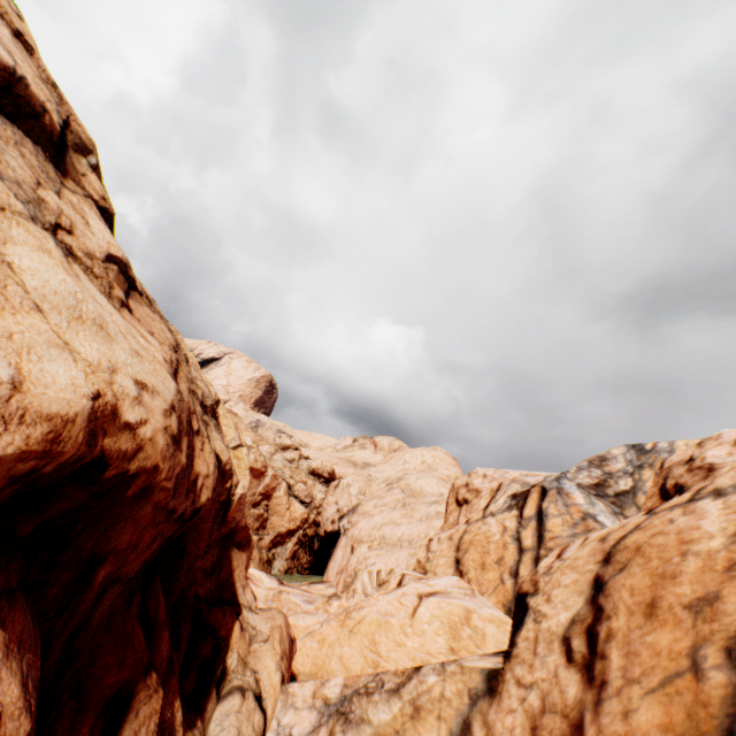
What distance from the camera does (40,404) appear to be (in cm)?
390

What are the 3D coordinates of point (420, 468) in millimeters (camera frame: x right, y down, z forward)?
(5372, 10331, 37781)

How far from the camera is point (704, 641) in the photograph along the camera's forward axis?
16.3 feet

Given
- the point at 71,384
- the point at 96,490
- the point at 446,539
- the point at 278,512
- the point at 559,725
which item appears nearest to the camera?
the point at 71,384

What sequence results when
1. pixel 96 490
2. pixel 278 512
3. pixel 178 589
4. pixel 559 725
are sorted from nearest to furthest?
1. pixel 96 490
2. pixel 559 725
3. pixel 178 589
4. pixel 278 512

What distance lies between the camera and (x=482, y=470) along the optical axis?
2584cm

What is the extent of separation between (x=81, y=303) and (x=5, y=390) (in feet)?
7.70

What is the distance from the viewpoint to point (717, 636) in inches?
190

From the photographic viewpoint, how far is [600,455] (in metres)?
18.7

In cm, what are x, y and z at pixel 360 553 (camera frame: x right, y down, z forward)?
(-48, 1199, 2375)

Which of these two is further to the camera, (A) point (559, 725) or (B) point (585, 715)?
(A) point (559, 725)

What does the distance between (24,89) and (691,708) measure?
1383cm

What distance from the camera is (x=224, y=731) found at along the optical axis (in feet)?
29.1

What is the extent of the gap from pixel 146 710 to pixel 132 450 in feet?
14.1

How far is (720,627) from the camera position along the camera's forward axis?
4895 millimetres

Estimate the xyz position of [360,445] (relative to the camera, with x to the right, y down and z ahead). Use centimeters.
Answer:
(-125, 1303, 6175)

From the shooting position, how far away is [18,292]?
444 cm

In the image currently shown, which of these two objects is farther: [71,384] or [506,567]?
[506,567]

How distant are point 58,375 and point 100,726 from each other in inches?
202

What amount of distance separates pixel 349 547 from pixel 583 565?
19.7 m

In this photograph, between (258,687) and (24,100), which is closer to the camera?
(24,100)

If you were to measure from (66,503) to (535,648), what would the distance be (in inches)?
381

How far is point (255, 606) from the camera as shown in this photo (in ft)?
45.2
